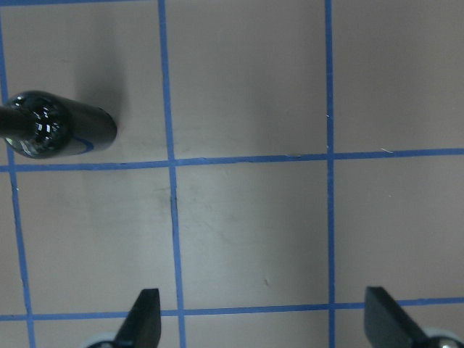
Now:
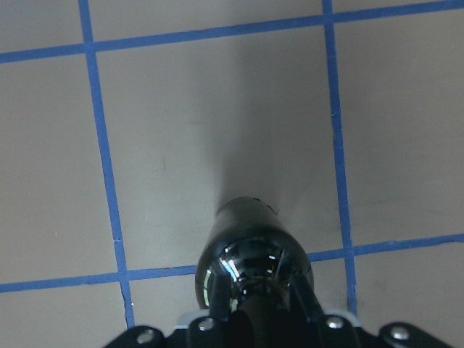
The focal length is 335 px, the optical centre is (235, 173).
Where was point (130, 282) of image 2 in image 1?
[17, 173]
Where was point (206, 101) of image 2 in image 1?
[75, 48]
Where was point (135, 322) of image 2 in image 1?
[19, 203]
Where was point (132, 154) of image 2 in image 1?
[22, 81]
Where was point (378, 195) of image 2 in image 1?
[193, 123]
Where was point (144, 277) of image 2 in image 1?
[27, 170]
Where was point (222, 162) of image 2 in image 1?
[84, 92]
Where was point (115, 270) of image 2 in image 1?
[6, 163]
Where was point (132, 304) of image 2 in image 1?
[17, 189]
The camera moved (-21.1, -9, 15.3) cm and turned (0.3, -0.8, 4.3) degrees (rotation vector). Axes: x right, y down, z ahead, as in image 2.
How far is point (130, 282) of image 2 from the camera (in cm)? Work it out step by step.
Match in image 1: (17, 173)
Lens distortion: small
With the camera's turn undone = (17, 173) rotated by (-0.3, 0.8, -4.3) degrees = (24, 191)
Shift in x = 24 - 130 = -106 px
Pixels from centre = 24 - 235 = -211 px
Depth = (focal length * move right - pixels from centre * move ahead) / shift = (335 * (-21.1) - (-211) * 15.3) / (-106) = (-7068.5 - (-3228.3)) / (-106) = -3840.2 / (-106) = 36.2 cm
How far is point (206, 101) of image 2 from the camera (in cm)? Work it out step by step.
Match in image 1: (75, 48)
Lens distortion: small
With the camera's turn undone = (75, 48) rotated by (-0.3, 0.8, -4.3) degrees = (72, 63)
Shift in x = 72 - 206 = -134 px
Pixels from centre = 72 - 235 = -163 px
Depth = (focal length * move right - pixels from centre * move ahead) / shift = (335 * (-21.1) - (-163) * 15.3) / (-134) = (-7068.5 - (-2493.9)) / (-134) = -4574.6 / (-134) = 34.1 cm
